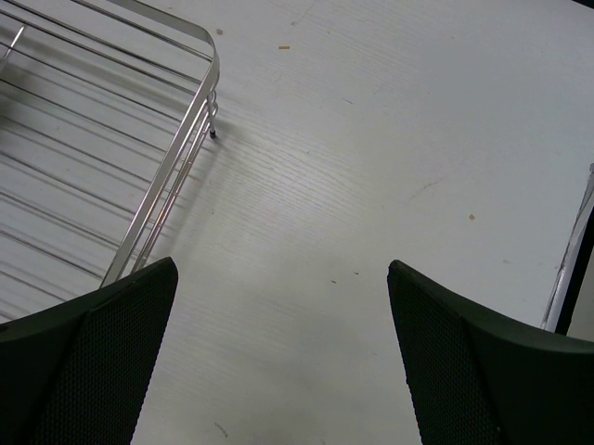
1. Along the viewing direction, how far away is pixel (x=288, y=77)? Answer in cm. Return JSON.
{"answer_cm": 35.4}
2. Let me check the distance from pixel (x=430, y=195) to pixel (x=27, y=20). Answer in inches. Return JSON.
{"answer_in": 16.8}
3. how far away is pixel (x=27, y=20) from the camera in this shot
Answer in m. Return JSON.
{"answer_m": 0.352}
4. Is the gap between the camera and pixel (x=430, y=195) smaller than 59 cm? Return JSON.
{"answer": true}
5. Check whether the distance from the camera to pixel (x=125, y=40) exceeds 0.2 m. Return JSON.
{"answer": true}
